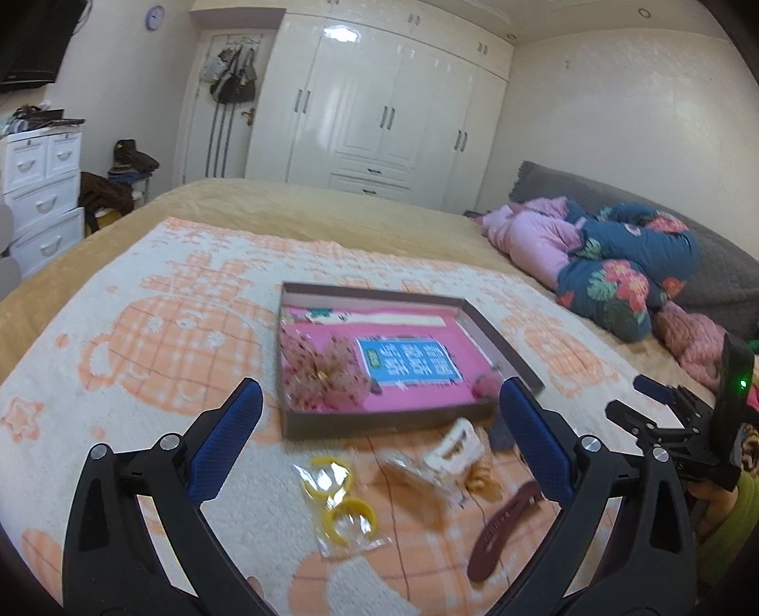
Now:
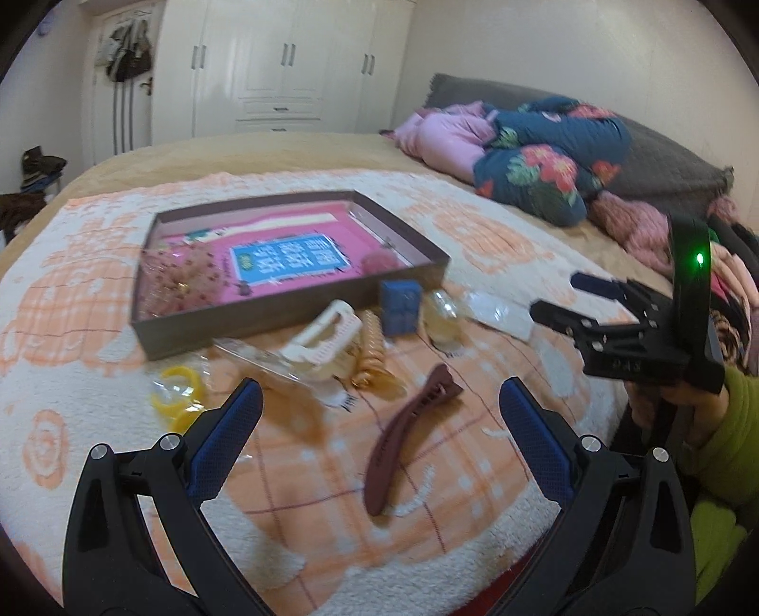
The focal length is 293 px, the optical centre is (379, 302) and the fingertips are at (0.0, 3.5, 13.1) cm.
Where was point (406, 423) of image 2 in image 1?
[501, 520]
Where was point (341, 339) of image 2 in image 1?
[469, 455]
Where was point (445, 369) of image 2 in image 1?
[535, 485]
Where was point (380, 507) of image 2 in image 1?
[480, 579]
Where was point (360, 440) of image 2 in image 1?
[470, 531]
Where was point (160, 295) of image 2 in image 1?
[304, 382]
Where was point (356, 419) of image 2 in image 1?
[469, 515]
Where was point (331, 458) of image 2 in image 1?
[448, 542]
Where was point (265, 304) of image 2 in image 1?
[406, 415]
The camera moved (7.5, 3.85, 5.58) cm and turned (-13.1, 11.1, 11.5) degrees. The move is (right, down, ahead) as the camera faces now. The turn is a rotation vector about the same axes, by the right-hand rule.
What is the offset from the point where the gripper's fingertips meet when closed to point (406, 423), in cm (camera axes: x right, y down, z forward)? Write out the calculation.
In image 1: (501, 520)
Lens distortion: too large to triangulate
Depth by eye ~ 16.1 cm
Right of the camera ~ 1.6 cm
Down from the camera ~ 7.1 cm
Offset = (right, down, depth) - fingertips = (1.6, 7.1, 16.1) - (0.0, 3.5, 13.1) = (1.6, 3.6, 3.0) cm
Would closing now pinch that exact spot? no
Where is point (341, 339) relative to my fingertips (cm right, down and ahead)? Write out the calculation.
In image 1: (469, 455)
Lens distortion: too large to triangulate
Depth by eye ~ 19.5 cm
Right of the camera = (x - centre x) * depth / focal length = (341 - 379) * 19.5 / 293 = -2.5 cm
Down from the camera = (y - centre y) * depth / focal length = (339 - 302) * 19.5 / 293 = 2.5 cm
Offset = (right, down, depth) - fingertips = (-2.5, 2.5, 19.5) - (0.0, 3.5, 13.1) = (-2.5, -1.0, 6.4) cm
Would closing now pinch that exact spot? no
